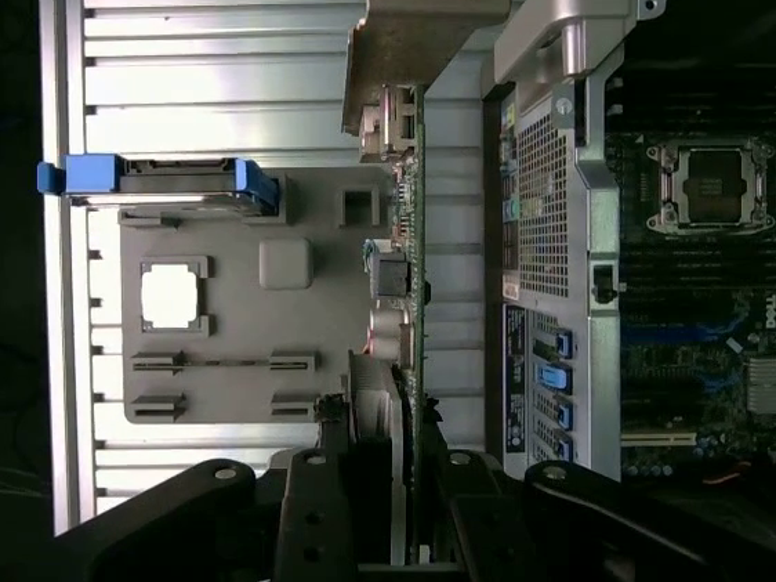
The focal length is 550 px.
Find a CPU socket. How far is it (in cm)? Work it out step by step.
Position in the image: (711, 179)
Edges: (660, 188), (764, 186)
Size in the image = sqrt((764 - 660)^2 + (188 - 186)^2) = 104 px
Actual size: about 8.5 cm
Distance from the camera = focal length * actual size / size in the image = 550 * 8.5 / 104 = 45.0 cm
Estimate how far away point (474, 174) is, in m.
0.444
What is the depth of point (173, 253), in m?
0.442
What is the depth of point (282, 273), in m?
0.303
